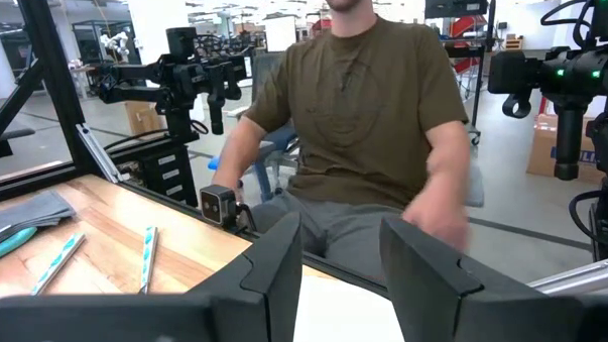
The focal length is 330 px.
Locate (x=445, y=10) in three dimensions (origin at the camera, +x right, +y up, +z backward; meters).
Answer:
(1.534, 1.741, -3.473)

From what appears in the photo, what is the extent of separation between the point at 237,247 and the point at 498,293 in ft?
1.279

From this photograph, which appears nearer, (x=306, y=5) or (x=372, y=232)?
(x=372, y=232)

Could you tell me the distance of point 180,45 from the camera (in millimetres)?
789

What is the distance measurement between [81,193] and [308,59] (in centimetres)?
51.7

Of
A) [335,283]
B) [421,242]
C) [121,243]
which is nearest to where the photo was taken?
[421,242]

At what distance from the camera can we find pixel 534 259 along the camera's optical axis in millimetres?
1596

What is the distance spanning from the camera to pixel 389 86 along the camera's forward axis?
61.6cm

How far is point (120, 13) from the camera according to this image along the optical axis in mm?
3819

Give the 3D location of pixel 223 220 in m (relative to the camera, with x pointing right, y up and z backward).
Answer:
(-0.111, -0.068, -0.452)

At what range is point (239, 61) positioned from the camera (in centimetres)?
82.5

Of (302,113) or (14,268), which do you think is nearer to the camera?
(14,268)

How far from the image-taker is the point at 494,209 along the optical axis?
81.07 inches

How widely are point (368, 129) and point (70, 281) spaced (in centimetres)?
51.8

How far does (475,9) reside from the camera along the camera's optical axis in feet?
11.086

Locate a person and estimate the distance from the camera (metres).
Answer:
(359, 105), 0.638 metres

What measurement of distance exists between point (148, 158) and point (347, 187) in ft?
1.644

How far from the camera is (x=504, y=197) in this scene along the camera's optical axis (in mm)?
2210
